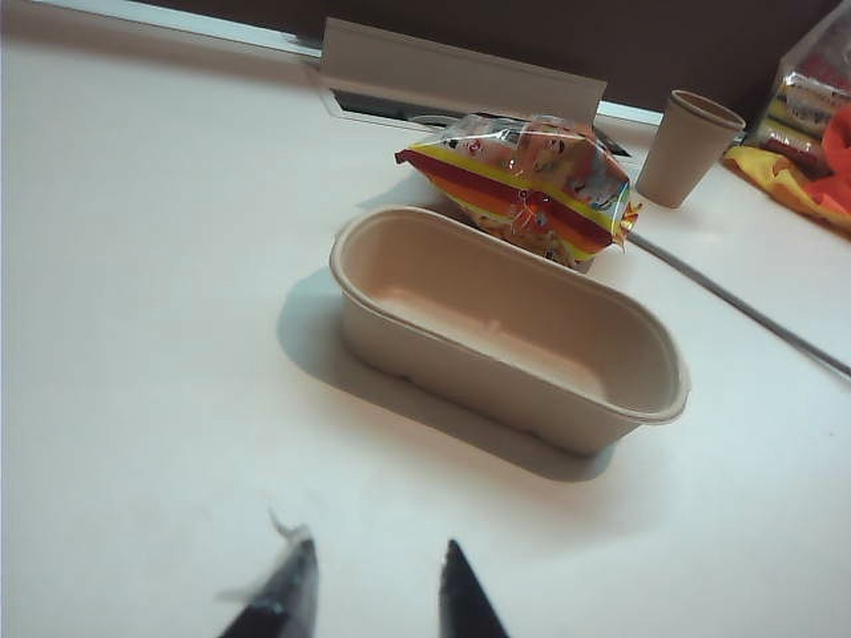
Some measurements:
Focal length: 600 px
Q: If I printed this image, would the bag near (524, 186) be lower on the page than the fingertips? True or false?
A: False
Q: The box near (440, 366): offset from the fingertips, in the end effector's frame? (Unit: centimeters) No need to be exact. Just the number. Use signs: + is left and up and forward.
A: -1, -8, 18
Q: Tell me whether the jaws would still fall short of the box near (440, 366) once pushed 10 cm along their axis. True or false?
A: True
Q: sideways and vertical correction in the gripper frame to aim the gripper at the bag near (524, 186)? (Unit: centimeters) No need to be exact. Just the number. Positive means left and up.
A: -7, -4
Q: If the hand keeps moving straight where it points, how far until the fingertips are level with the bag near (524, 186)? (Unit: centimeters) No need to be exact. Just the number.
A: 34
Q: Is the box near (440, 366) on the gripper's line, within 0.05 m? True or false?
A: False
